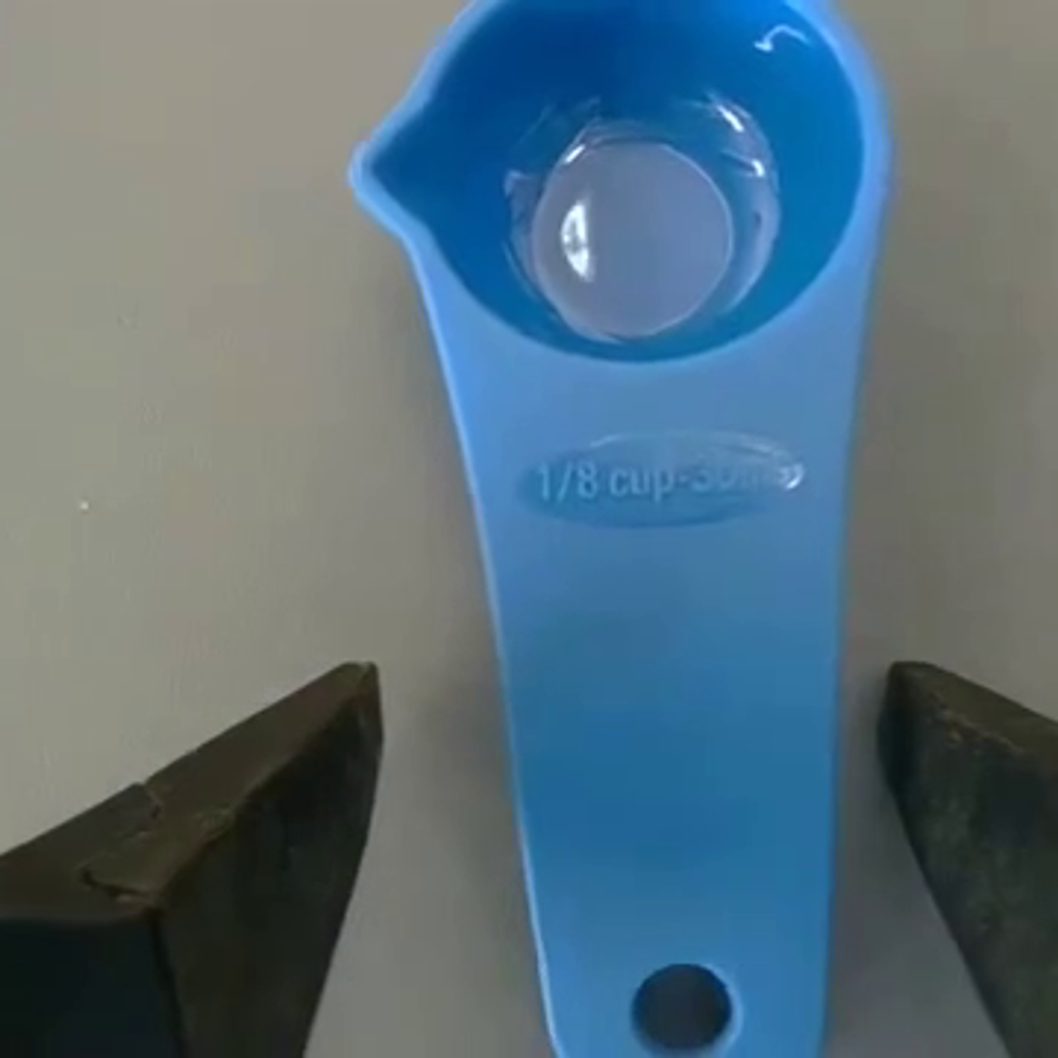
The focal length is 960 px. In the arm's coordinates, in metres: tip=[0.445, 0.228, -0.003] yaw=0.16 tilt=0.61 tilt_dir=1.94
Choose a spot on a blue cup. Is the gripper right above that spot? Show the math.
Blue cup: at (630, 442)
Going straight down, the gripper lands at: (637, 705)
Offset right in the picture ≈ 0.001 m
Offset up in the picture ≈ 0.021 m
Picture right, in the arm's axes = (cos(yaw), sin(yaw)) = (cos(0.16), sin(0.16)) = (0.987, 0.159)
Picture up, in the arm's axes = (-sin(yaw), cos(yaw)) = (-0.159, 0.987)
Move = offset right × picture right + offset up × picture up = 0.001 × (0.987, 0.159) + 0.021 × (-0.159, 0.987) = (-0.002, 0.021) m
New position = tip + move = (0.445, 0.228) + (-0.002, 0.021) = (0.443, 0.249) m
Length of the move = √((-0.002)² + 0.021²) = 0.021 m
Lined up (within 0.02 m)? 0.021 ≥ 0.02, so no
